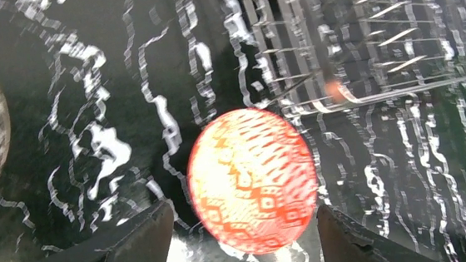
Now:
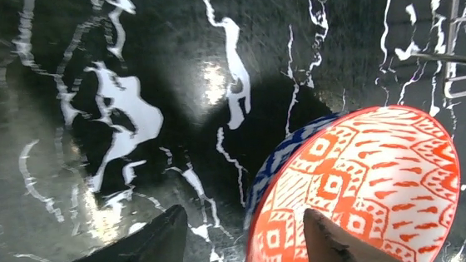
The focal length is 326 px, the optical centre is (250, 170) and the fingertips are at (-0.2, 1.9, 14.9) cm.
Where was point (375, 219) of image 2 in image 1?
[277, 195]
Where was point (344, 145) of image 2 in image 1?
[241, 153]
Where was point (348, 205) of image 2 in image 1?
[258, 192]
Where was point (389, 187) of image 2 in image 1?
[278, 173]
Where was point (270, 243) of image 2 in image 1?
[212, 218]
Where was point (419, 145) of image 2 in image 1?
[278, 135]
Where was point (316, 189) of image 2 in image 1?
[235, 184]
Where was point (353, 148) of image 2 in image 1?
[247, 154]
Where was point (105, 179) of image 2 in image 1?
[99, 190]
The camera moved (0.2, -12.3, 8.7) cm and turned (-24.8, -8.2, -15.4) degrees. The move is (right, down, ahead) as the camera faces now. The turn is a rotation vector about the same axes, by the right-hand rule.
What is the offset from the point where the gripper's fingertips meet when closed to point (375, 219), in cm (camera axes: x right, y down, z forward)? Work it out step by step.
In image 1: (277, 195)
Lens distortion: small
With the camera's turn undone = (277, 195) rotated by (24.8, 8.2, 15.4) degrees = (340, 63)
Disparity in y = 63 - 219 = -156 px
Pixels from centre = 63 - 170 = -107 px
Depth = (focal length * move down - pixels from centre * move ahead) / disparity = (326 * (-12.3) - (-107) * 8.7) / (-156) = (-4009.8 - (-930.9)) / (-156) = -3078.9 / (-156) = 19.7 cm
Right of the camera = (x - centre x) * depth / focal length = (375 - 250) * 19.7 / 326 = 7.6 cm
Down from the camera = (y - centre y) * depth / focal length = (219 - 170) * 19.7 / 326 = 3.0 cm
From the fingertips = (right, down, depth) - fingertips = (7.6, 3.0, 19.7) - (-0.2, 1.9, 14.9) = (7.8, 1.1, 4.8) cm
Between the fingers? no
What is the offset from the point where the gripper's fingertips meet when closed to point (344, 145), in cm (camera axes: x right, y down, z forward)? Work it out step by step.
In image 1: (241, 153)
Lens distortion: small
With the camera's turn undone = (241, 153) rotated by (24.8, 8.2, 15.4) degrees = (316, 4)
Disparity in y = 4 - 145 = -141 px
Pixels from centre = 4 - 170 = -166 px
Depth = (focal length * move down - pixels from centre * move ahead) / disparity = (326 * (-12.3) - (-166) * 8.7) / (-141) = (-4009.8 - (-1444.2)) / (-141) = -2565.6 / (-141) = 18.2 cm
Right of the camera = (x - centre x) * depth / focal length = (344 - 250) * 18.2 / 326 = 5.2 cm
Down from the camera = (y - centre y) * depth / focal length = (145 - 170) * 18.2 / 326 = -1.4 cm
From the fingertips = (right, down, depth) - fingertips = (5.2, -1.4, 18.2) - (-0.2, 1.9, 14.9) = (5.4, -3.3, 3.3) cm
Between the fingers? no
